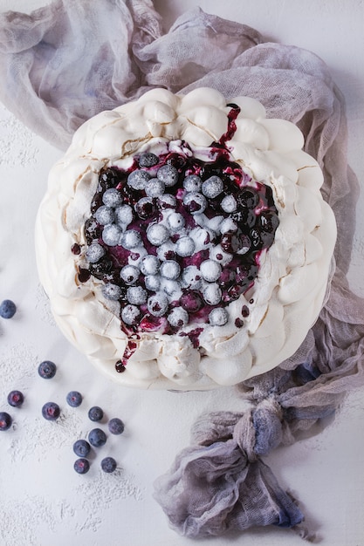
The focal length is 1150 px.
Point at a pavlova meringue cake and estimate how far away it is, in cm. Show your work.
Position in the image: (185, 240)
Endpoints: (156, 386), (214, 91)
Size in pixels = sqrt((214 - 156)^2 + (386 - 91)^2) = 301 px
Physical size: about 24.5 cm
Depth = focal length * physical size / size in pixels = 1150 * 24.5 / 301 = 93.6 cm
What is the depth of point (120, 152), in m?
0.93
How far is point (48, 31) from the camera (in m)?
1.15
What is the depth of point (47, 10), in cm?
114.7
